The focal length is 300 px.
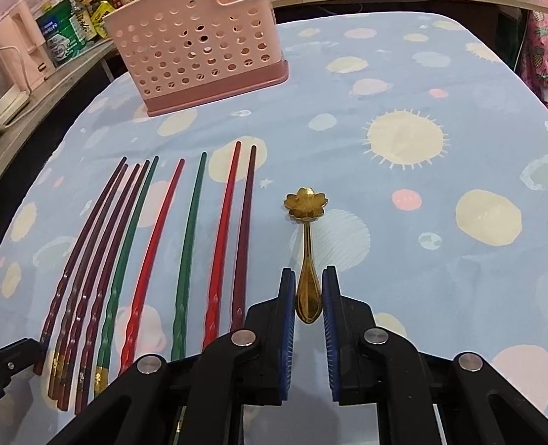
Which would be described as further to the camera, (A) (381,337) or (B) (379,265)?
(B) (379,265)

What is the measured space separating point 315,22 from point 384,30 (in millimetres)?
133

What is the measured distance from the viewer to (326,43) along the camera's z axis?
0.366 meters

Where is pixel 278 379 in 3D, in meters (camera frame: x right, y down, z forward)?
(0.000, 0.036, 0.064)

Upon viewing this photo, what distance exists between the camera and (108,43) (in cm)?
55.2

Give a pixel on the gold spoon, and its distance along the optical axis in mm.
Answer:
[308, 257], 176 mm

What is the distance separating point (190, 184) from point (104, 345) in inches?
5.78

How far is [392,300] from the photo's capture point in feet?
0.504

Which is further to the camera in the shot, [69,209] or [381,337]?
[69,209]

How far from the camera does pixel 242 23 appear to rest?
0.267m

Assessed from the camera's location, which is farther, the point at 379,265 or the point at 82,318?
the point at 82,318

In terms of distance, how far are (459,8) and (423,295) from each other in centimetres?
71.5

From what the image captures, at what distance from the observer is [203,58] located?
0.295m

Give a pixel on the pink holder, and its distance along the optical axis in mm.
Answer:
(204,49), 289 mm

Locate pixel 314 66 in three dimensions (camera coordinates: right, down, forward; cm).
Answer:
(4.4, -18.3, 32.6)

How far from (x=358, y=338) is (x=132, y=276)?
188 mm

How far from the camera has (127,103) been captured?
16.33 inches

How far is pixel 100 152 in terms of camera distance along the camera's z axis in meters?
0.343

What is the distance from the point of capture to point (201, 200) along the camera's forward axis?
0.237 meters
